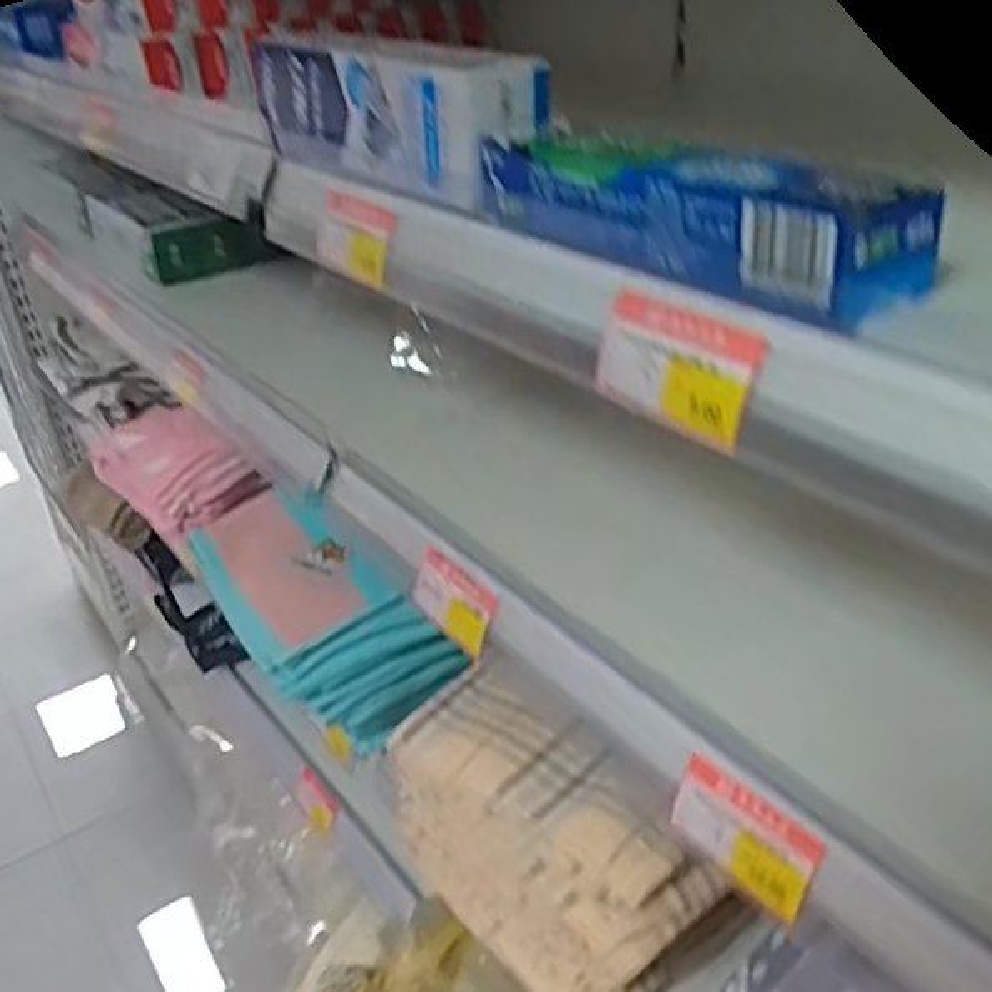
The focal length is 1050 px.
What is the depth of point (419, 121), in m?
0.494
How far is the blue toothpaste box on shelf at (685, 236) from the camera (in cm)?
37.2
